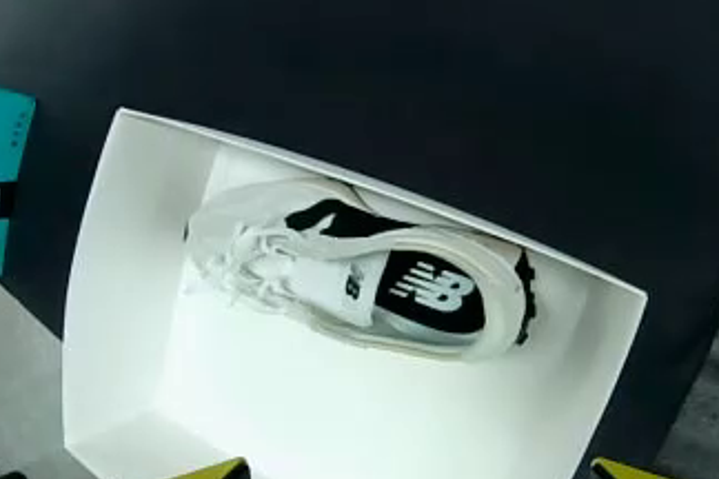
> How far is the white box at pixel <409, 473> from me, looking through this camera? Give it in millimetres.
About 401 millimetres from the camera.
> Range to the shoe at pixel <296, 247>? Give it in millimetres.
316 millimetres from the camera.
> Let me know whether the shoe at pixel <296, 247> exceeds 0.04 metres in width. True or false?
True
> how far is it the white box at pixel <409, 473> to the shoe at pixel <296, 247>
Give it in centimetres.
Somewhere around 22.5 centimetres.
